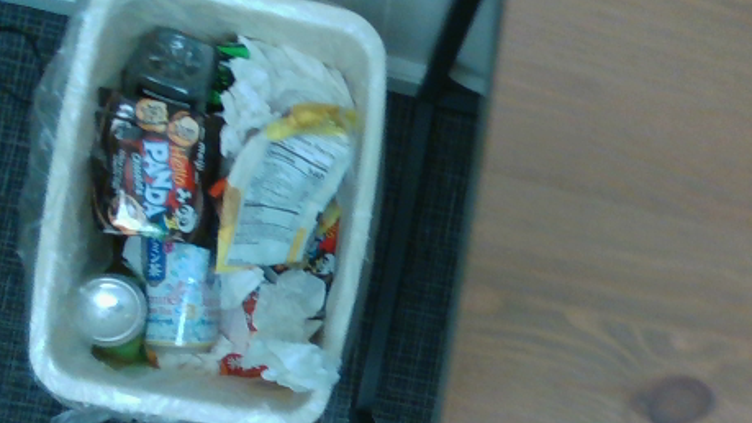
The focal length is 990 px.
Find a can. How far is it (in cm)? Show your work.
Location: (179, 276)
Edge pixels: (181, 243), (181, 350)
Apparent size = 350 - 243 = 107 px
Real size ≈ 8.4 cm
Distance from the camera = focal length · real size / apparent size = 990 · 8.4 / 107 = 77.7 cm
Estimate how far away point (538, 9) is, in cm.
39.5
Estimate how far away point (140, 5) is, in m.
0.71
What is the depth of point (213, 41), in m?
0.78
